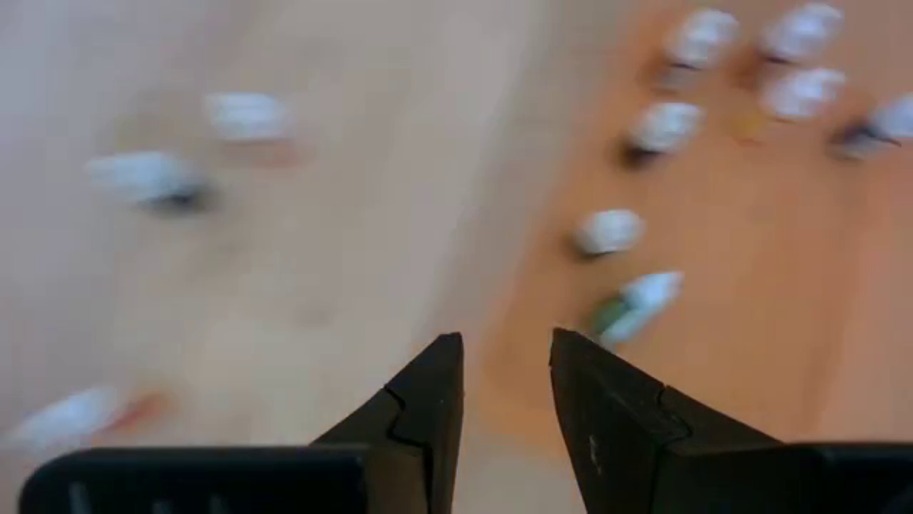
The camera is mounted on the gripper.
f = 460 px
Quick one: tapping the tiny white-topped bottle at (882, 129) to move it nearer the tiny white-capped bottle at (629, 309). right or left side, as seen in the image?
=> right
Which half of the frame is the worse place to drop a tool that must not touch the tiny white-topped bottle at (882, 129), right or left?
=> right
Taking the tiny white-capped bottle at (629, 309) as zero, is the gripper's sideways error toward the camera's right or left?
=> left
